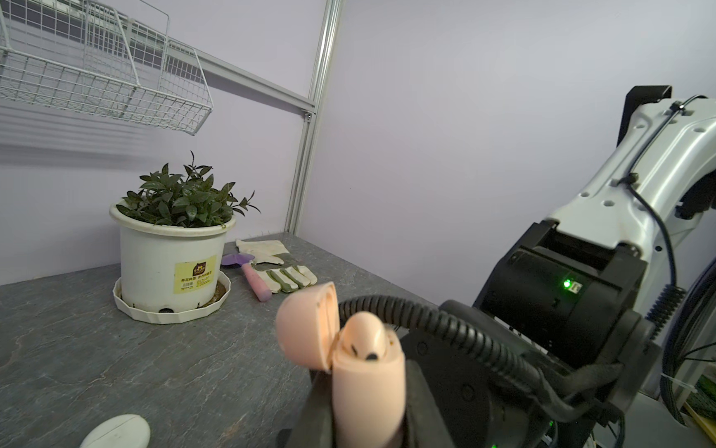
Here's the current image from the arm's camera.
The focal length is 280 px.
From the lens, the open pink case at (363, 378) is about 7 centimetres away.
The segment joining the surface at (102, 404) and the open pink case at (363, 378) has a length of 38 centimetres.
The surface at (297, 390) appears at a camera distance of 37 centimetres.
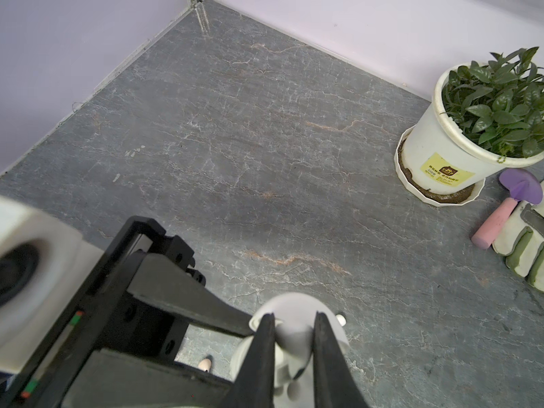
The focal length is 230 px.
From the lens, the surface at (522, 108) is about 24 centimetres away.
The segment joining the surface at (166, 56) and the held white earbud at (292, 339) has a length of 63 centimetres.
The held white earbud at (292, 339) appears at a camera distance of 9 centimetres.
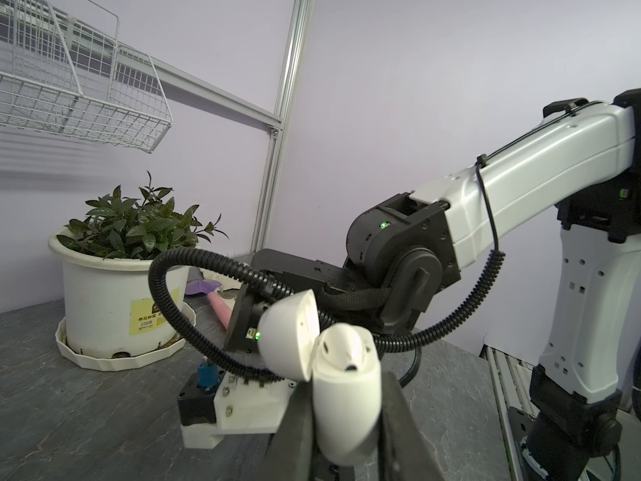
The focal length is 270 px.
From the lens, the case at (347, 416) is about 7 centimetres away.
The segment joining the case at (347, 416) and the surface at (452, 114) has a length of 74 centimetres.
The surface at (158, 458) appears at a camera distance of 28 centimetres.
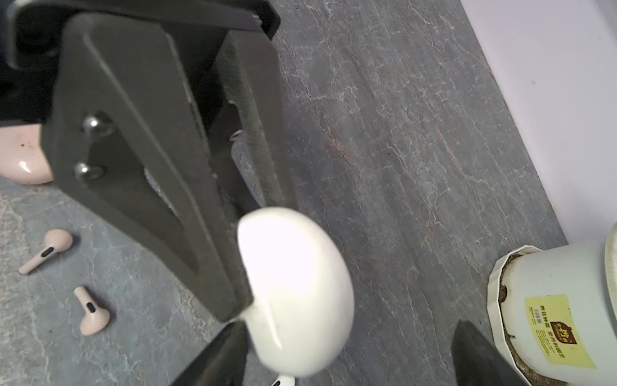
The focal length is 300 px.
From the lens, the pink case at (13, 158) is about 24 centimetres away.
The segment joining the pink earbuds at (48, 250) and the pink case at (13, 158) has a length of 7 centimetres.
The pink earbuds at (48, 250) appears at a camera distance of 23 centimetres.
